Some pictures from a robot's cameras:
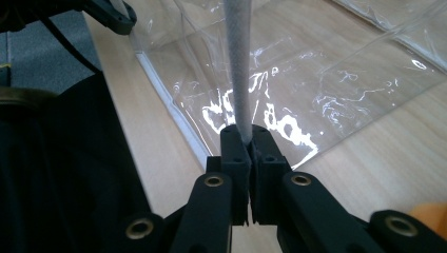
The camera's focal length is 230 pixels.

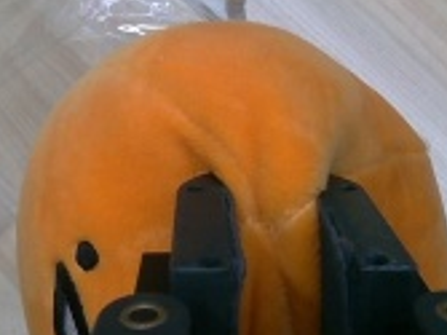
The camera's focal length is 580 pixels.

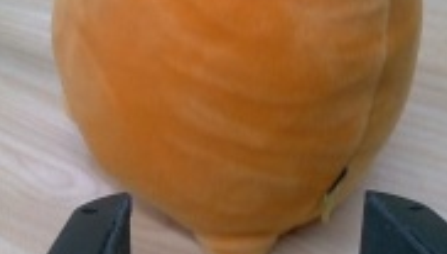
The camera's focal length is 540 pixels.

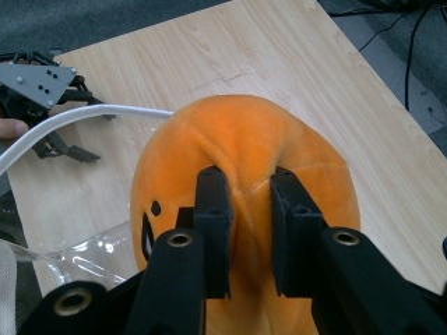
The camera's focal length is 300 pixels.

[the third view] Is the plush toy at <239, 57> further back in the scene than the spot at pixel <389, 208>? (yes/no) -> yes
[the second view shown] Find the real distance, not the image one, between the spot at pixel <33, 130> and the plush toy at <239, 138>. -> around 23.9 cm
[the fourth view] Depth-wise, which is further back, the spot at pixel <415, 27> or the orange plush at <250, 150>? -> the spot at pixel <415, 27>
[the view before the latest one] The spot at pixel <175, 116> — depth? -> around 15.3 cm
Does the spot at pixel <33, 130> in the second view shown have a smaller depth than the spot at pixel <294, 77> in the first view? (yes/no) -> no
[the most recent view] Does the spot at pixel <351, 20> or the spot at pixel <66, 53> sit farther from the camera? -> the spot at pixel <351, 20>
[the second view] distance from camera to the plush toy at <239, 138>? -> around 10.7 cm
